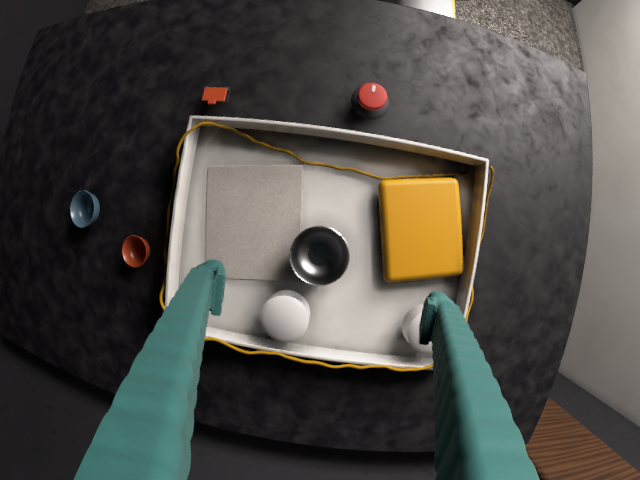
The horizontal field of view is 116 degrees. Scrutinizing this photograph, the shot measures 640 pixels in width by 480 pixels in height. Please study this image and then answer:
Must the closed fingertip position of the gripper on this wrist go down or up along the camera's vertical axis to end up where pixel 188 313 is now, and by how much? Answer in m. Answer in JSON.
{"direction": "up", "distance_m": 0.021}

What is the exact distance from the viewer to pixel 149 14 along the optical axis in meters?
0.574

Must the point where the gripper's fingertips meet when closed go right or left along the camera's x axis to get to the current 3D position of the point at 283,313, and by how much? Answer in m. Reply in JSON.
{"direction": "left", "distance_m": 0.068}

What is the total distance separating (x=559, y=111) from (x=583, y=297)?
4.071ft

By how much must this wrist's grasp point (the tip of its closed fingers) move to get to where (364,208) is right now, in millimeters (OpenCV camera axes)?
(79, -117, 285)

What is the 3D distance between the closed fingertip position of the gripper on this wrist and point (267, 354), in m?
0.314

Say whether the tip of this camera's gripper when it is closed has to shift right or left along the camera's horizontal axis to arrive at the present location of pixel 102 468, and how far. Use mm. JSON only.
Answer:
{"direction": "left", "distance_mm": 47}

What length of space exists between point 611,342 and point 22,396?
7.516ft

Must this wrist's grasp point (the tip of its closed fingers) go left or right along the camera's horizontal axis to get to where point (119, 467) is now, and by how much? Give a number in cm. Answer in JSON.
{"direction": "left", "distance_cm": 4.4}

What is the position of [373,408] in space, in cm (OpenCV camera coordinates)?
(11.6, 36.5, 60.9)

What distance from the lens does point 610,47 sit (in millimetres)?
970

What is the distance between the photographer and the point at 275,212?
22.87 inches

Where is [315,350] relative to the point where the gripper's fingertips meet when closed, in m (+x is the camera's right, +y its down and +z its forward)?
(-0.012, 0.153, 0.281)

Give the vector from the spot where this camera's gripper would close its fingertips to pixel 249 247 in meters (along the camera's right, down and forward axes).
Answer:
(-0.137, -0.044, 0.288)

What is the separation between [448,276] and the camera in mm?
564

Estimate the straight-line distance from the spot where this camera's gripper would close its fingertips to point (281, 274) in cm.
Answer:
29.9

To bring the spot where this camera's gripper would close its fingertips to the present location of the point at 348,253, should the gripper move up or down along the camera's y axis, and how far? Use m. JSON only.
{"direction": "up", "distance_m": 0.035}

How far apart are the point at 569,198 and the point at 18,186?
1458mm

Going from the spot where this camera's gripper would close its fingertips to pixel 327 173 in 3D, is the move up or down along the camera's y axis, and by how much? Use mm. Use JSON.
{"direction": "up", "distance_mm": 183}

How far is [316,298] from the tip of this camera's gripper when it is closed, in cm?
30.1
